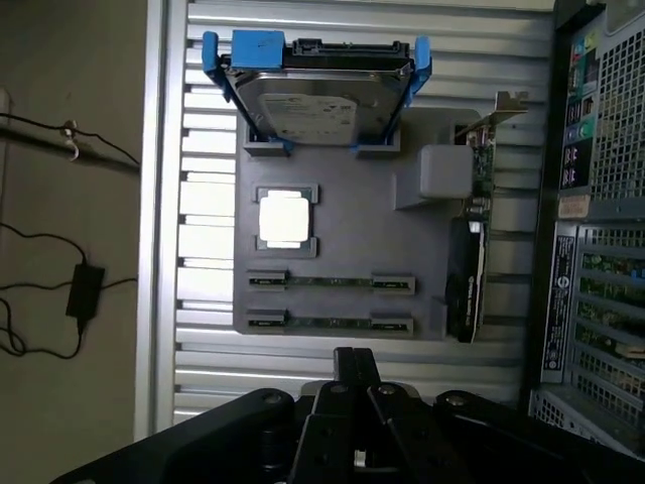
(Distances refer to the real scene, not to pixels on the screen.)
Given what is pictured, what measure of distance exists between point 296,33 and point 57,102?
119.1 centimetres

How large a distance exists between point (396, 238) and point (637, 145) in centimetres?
18.1

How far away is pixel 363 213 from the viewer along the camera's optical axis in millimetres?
355

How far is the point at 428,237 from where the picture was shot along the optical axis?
35.4 centimetres

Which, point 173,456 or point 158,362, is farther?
point 158,362

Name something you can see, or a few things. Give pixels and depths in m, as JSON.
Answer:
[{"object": "upright green expansion card", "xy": [474, 253], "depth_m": 0.283}, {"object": "silver hard drive", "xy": [314, 101], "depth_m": 0.242}, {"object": "grey holder", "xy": [403, 253], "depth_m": 0.355}, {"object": "square processor chip", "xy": [284, 218], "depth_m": 0.343}, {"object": "floor", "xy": [60, 292], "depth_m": 1.229}]

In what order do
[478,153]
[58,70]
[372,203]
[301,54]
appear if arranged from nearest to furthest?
[301,54]
[478,153]
[372,203]
[58,70]

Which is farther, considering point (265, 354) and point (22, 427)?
point (22, 427)

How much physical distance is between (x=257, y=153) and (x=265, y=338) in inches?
6.60

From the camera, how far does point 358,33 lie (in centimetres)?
35.8

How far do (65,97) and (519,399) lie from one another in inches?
56.12

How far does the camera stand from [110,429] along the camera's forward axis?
4.110 ft

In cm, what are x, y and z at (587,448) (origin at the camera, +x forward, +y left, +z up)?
(8.2, -5.6, -4.2)

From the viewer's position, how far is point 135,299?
4.006ft

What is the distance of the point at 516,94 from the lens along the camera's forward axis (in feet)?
0.760

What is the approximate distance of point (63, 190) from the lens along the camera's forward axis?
1217 mm

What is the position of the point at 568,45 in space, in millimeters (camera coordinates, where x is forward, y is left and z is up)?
(332, -209, 170)

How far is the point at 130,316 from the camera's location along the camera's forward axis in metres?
1.224
